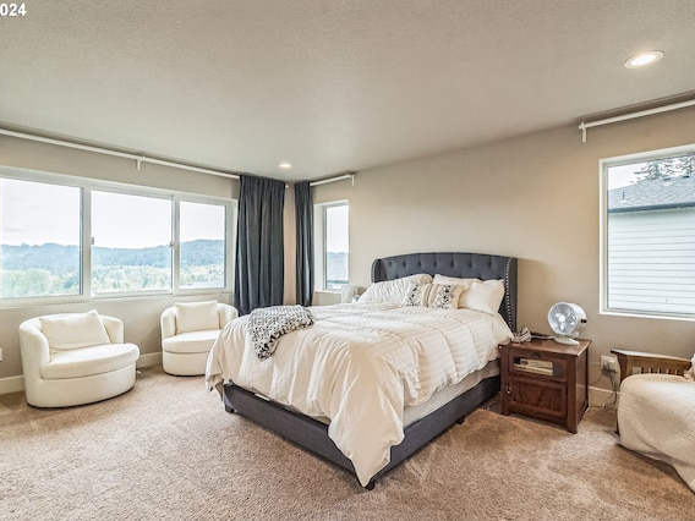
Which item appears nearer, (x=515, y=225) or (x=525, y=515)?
(x=525, y=515)

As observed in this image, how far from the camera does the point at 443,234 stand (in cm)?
416

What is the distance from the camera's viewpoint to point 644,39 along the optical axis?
1.98 meters

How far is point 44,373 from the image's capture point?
3172 millimetres

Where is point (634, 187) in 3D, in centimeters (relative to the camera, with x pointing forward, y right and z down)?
(306, 251, -63)

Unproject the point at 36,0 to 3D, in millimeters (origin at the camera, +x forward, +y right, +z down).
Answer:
(1794, -1482, -1241)

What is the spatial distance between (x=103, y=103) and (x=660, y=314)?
4.81m

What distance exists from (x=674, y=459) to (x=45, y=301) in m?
5.40

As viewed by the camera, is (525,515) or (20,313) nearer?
(525,515)

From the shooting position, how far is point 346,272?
17.5 ft

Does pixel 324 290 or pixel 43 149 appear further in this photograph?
pixel 324 290

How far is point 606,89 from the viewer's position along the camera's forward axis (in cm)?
257

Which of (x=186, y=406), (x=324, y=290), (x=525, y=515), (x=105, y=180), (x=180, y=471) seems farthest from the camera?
(x=324, y=290)

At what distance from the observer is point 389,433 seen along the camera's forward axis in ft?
6.17

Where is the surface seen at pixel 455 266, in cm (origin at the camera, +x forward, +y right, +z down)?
(394, 120, 6)

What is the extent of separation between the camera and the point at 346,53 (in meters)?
2.17

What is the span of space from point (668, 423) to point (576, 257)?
154cm

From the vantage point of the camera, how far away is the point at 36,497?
79.0 inches

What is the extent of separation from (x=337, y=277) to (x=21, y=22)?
420cm

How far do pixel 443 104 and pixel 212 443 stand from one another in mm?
3047

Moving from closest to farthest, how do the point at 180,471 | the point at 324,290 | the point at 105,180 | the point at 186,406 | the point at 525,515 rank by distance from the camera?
the point at 525,515 → the point at 180,471 → the point at 186,406 → the point at 105,180 → the point at 324,290

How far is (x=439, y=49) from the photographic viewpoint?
6.88 feet

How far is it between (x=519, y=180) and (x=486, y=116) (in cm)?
83
